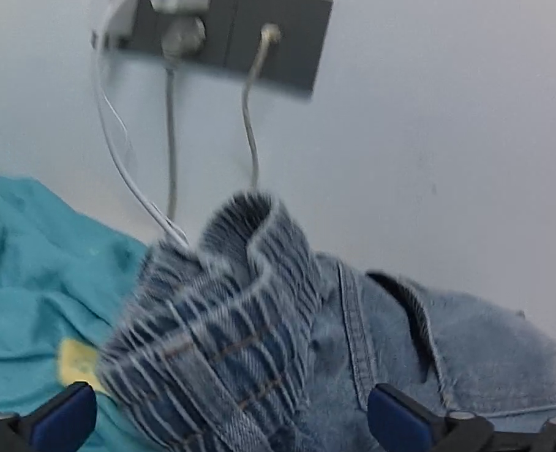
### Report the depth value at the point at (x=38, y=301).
258 millimeters.

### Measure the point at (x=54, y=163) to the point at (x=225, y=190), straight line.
235 millimeters.

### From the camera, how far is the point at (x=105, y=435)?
184 millimeters.

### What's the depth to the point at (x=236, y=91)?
382 millimeters.

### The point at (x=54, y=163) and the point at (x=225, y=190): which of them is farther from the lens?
The point at (x=54, y=163).

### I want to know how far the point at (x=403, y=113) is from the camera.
336 millimeters.

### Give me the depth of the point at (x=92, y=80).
438 millimeters.

